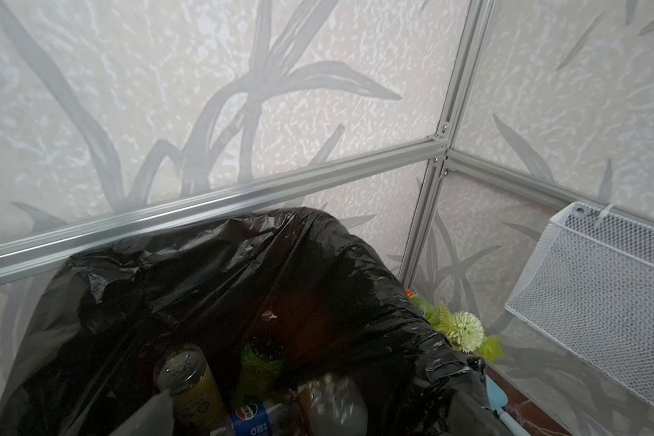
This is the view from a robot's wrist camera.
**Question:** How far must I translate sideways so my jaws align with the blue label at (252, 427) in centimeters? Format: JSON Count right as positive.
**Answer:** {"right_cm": -6.2}

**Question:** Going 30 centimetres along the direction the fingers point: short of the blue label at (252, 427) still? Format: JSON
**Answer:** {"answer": false}

